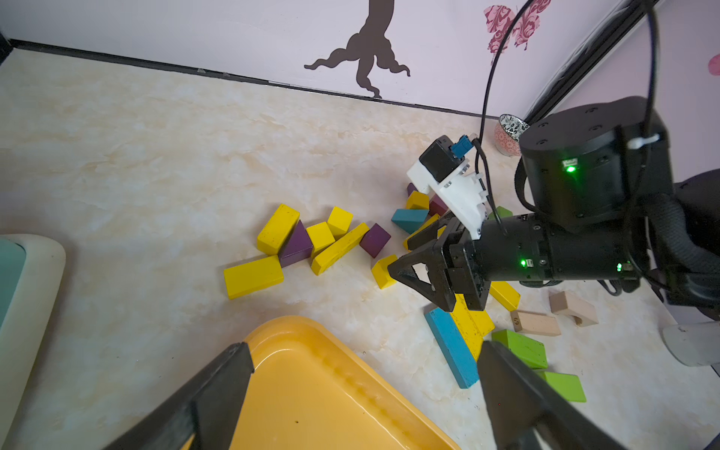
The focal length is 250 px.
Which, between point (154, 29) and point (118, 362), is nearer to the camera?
point (118, 362)

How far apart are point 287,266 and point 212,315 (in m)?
0.093

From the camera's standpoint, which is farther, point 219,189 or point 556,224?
point 219,189

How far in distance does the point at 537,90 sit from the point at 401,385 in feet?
2.932

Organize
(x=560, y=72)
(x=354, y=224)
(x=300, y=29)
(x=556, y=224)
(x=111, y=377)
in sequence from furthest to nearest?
1. (x=560, y=72)
2. (x=300, y=29)
3. (x=354, y=224)
4. (x=111, y=377)
5. (x=556, y=224)

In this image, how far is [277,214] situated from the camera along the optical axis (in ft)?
1.064

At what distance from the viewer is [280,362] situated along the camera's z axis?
0.859ft

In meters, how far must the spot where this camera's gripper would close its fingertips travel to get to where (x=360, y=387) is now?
0.195

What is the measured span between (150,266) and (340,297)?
213mm

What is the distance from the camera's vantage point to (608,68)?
678 mm

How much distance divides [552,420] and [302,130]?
0.467 metres

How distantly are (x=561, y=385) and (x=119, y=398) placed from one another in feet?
1.581

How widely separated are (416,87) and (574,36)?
461 millimetres

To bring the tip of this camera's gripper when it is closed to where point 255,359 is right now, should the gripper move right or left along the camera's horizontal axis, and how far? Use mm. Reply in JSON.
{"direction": "left", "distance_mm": 105}

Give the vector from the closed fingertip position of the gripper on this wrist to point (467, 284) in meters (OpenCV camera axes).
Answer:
(0.094, 0.008, 0.131)

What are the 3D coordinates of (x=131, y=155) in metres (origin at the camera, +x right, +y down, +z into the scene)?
(-0.306, -0.074, 0.332)

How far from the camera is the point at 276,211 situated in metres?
0.327

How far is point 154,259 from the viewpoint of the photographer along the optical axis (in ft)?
0.914

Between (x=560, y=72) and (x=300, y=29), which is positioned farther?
(x=560, y=72)

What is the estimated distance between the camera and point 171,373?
0.235 m

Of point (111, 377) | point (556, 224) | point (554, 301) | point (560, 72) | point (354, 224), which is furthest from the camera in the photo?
point (560, 72)

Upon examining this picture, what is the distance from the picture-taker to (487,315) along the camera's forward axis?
14.20 inches

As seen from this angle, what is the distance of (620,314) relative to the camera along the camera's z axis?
47.1cm

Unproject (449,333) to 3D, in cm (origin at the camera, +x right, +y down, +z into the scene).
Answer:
(11.3, 14.5, 32.8)

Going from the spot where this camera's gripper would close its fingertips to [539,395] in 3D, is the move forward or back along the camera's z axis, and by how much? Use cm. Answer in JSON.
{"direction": "back", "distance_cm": 2.8}

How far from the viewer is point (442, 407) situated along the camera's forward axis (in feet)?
0.962

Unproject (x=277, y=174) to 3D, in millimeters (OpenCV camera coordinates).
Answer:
(-133, -59, 391)
